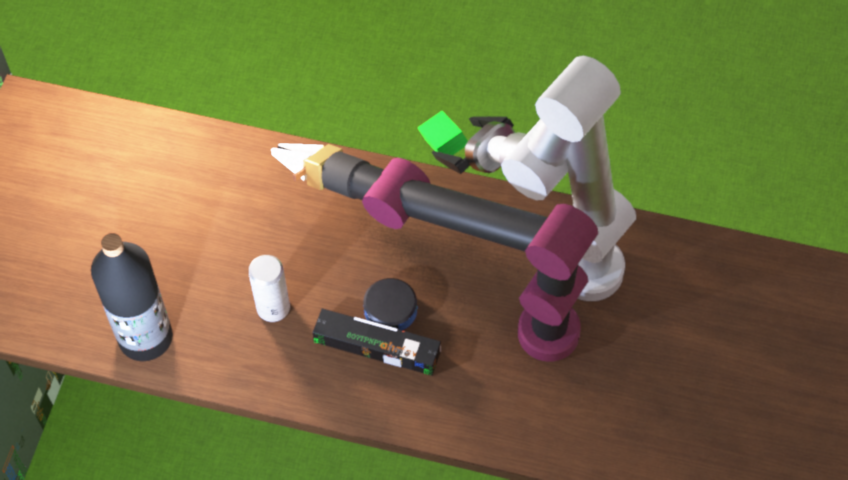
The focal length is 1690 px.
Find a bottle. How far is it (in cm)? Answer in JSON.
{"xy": [131, 299], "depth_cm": 248.6}
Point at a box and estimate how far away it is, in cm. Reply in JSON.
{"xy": [377, 341], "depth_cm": 263.9}
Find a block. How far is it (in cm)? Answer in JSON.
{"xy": [443, 134], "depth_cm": 270.6}
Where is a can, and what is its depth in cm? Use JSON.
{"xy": [269, 288], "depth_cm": 259.5}
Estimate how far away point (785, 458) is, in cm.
257.8
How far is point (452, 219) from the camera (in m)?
2.50
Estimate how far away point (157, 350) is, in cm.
265.2
